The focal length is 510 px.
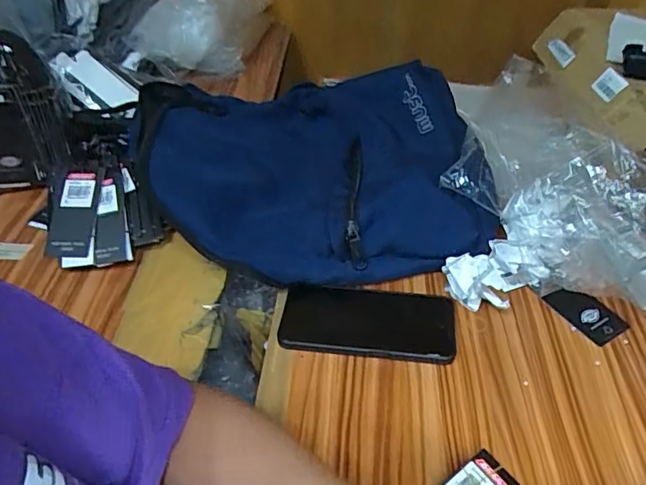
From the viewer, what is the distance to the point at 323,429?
0.44 metres

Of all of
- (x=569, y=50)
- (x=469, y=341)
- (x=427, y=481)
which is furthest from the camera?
(x=569, y=50)

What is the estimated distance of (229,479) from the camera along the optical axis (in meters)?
0.31

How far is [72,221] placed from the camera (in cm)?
57.7

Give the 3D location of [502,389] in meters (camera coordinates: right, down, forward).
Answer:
(0.164, 0.133, 0.457)

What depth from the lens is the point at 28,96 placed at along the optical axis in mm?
636

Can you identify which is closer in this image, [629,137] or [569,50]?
[629,137]

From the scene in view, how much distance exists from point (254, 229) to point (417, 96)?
0.28 meters

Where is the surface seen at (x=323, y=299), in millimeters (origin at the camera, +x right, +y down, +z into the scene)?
(0, 60, 538)

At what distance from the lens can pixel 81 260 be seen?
1.849 feet

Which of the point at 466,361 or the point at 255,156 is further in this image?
the point at 255,156

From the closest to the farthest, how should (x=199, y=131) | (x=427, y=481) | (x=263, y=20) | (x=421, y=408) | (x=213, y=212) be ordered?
1. (x=427, y=481)
2. (x=421, y=408)
3. (x=213, y=212)
4. (x=199, y=131)
5. (x=263, y=20)

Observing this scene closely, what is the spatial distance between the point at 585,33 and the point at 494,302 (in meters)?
0.46

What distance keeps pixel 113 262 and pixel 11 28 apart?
347 millimetres

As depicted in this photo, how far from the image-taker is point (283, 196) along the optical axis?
63.1cm

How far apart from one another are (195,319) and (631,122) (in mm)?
550

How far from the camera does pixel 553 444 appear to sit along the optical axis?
415mm

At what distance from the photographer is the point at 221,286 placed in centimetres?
56.2

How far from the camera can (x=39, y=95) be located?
64.4cm

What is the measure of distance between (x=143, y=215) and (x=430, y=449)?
15.78 inches

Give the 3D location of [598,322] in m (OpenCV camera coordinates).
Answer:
(0.282, 0.082, 0.509)

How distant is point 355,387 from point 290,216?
22.2cm
